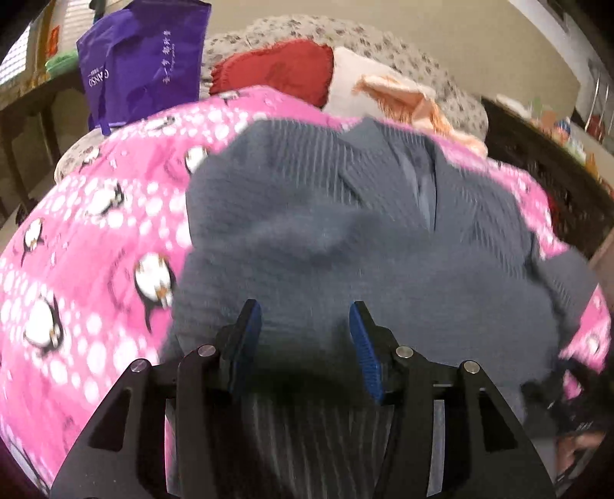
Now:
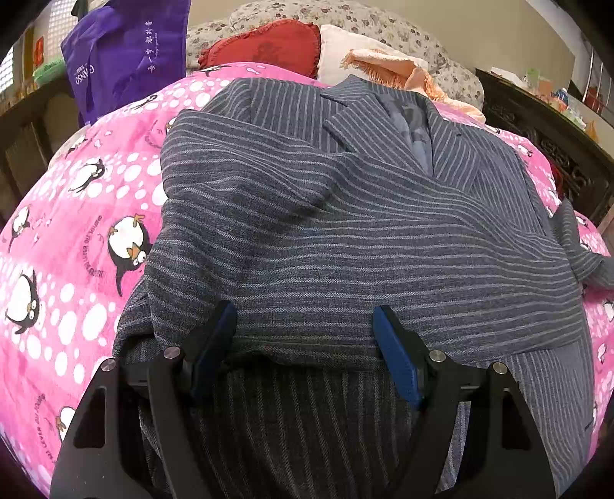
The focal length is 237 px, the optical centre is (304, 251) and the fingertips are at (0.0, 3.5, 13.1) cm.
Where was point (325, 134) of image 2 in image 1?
[340, 183]
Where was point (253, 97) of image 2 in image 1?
[274, 142]
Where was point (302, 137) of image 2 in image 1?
[319, 185]
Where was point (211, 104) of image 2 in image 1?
[233, 145]
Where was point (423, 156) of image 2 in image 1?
[426, 207]
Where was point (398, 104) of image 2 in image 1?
[408, 150]
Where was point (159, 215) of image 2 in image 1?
[184, 257]
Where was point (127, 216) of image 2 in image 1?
[152, 254]
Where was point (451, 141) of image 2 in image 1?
[454, 191]
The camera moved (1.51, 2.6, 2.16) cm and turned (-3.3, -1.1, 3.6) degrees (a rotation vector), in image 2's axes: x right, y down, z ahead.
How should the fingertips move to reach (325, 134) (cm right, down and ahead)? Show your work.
Match in image 1: (340, 183)
Lens distortion: too large to triangulate
Depth ≈ 19.4 cm
Right of the camera ≈ 1.9 cm
Down from the camera ≈ -10.5 cm
From the fingertips = (right, down, depth) - fingertips = (1.9, -10.5, 19.4) - (0.0, 3.5, 13.1) = (1.9, -14.0, 6.3) cm
Between the fingers? no
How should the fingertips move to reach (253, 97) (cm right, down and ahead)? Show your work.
Match in image 1: (274, 142)
Lens distortion: too large to triangulate
Depth ≈ 17.5 cm
Right of the camera ≈ -4.6 cm
Down from the camera ≈ -13.7 cm
From the fingertips = (right, down, depth) - fingertips = (-4.6, -13.7, 17.5) - (0.0, 3.5, 13.1) = (-4.6, -17.2, 4.4) cm
Between the fingers? no
